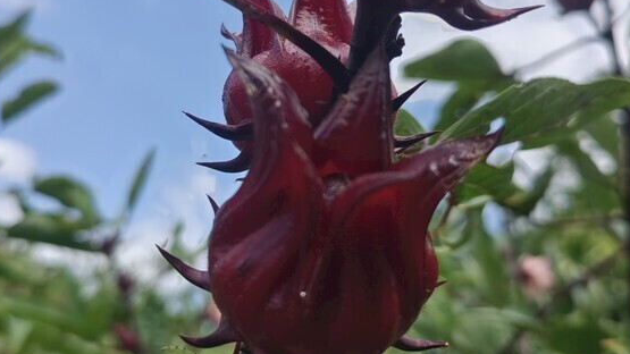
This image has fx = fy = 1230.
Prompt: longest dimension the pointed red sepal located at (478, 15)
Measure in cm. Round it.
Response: about 2 cm

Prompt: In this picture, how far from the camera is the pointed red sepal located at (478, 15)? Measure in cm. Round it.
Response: about 19 cm

